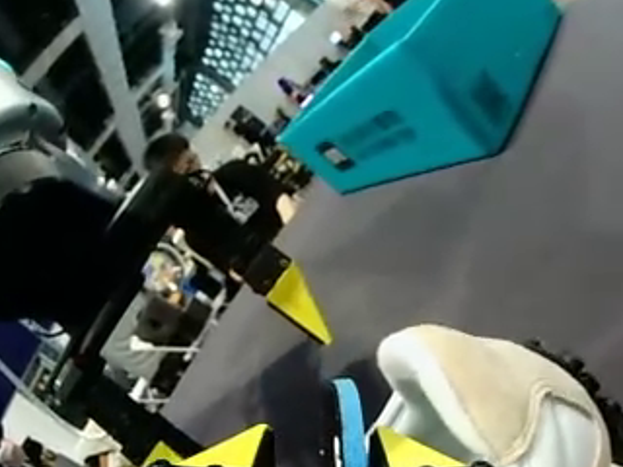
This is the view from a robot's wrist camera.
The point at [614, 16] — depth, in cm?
Looking through the camera, the point at [614, 16] is about 32.3 cm away.

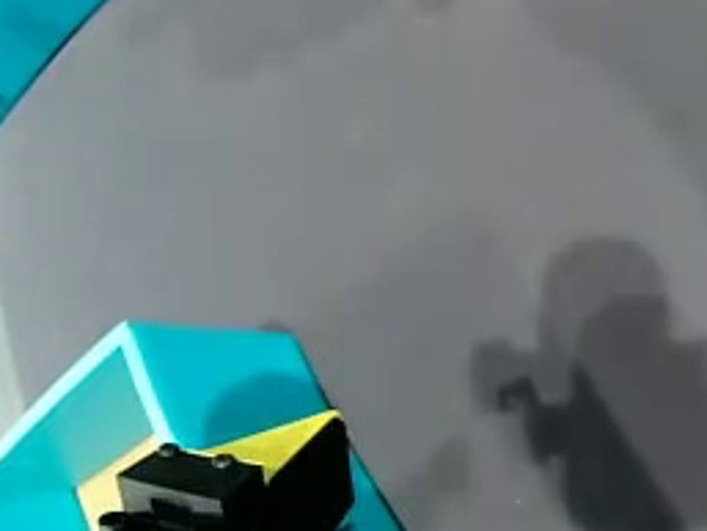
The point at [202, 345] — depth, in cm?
Looking through the camera, the point at [202, 345] is about 28.9 cm away.

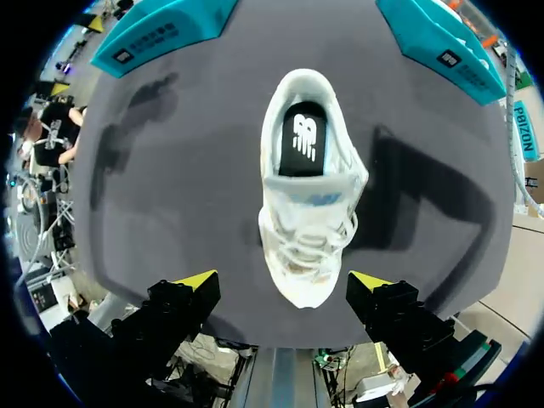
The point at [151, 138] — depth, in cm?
Looking through the camera, the point at [151, 138] is about 25.3 cm away.

